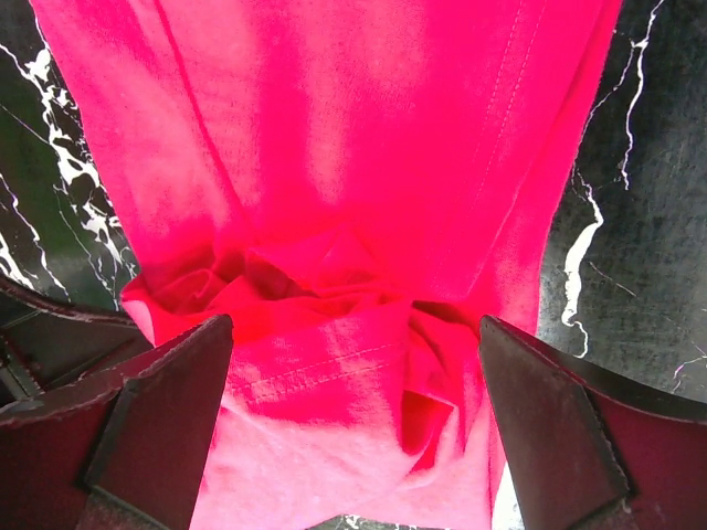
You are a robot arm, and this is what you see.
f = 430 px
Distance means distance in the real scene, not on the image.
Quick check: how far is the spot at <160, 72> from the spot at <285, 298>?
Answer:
approx. 10.8 centimeters
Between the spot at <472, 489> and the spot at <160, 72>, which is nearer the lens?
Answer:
the spot at <160, 72>
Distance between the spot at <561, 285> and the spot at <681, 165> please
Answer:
approx. 6.1 centimeters
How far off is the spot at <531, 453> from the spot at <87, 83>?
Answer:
approx. 23.1 centimeters
